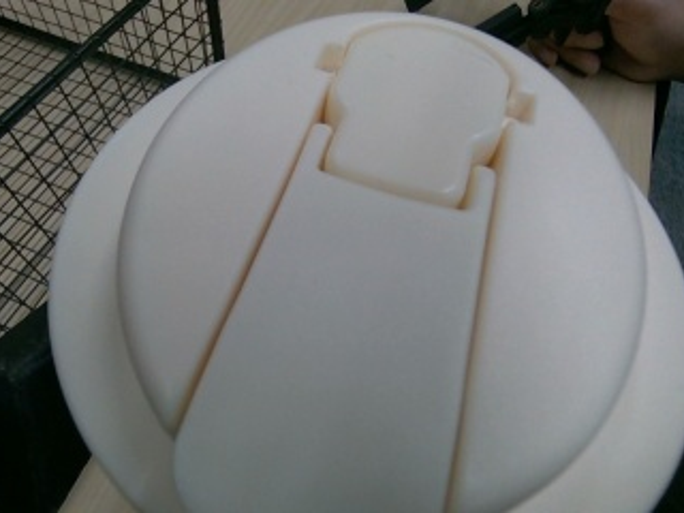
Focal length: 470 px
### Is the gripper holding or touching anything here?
No gripper can be clearly made out in the photo, so I can't tell whether it is holding or touching anything.

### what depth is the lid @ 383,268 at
2.2 in

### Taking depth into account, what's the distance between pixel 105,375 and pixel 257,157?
1.4 in

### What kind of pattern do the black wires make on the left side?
A crisscross grid

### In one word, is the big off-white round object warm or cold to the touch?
Unknown

